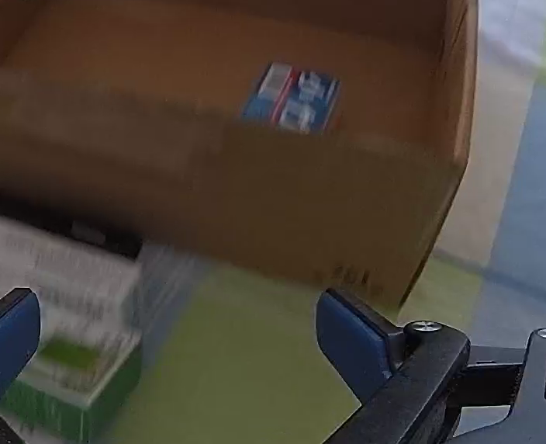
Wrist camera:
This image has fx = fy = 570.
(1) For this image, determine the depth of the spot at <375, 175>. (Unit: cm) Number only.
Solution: 22.6
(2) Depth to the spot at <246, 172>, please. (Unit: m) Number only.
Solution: 0.248
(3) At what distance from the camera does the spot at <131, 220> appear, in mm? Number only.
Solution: 321
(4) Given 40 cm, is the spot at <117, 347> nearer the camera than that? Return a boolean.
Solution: true
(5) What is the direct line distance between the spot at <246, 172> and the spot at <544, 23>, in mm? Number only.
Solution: 352
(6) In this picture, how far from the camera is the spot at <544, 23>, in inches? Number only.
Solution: 17.6
